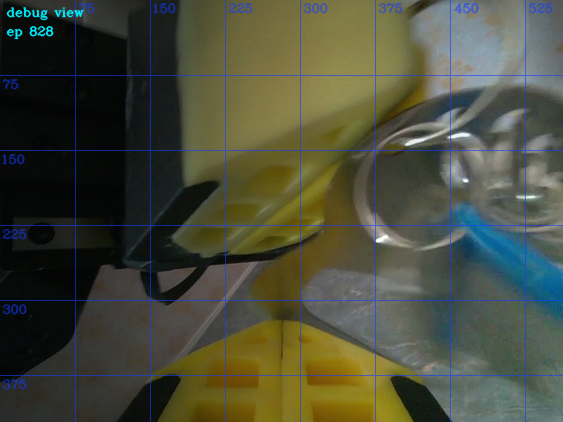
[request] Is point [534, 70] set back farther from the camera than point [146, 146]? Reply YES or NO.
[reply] YES.
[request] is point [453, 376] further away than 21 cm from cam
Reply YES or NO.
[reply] YES.
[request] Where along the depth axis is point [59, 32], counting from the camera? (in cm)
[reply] 8.8 cm.
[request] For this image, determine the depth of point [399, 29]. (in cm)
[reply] 5.0 cm.
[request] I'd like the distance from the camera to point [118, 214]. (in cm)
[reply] 10.2 cm.
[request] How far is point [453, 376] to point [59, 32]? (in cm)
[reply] 46.3 cm.
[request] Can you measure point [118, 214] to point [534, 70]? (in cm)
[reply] 44.5 cm.
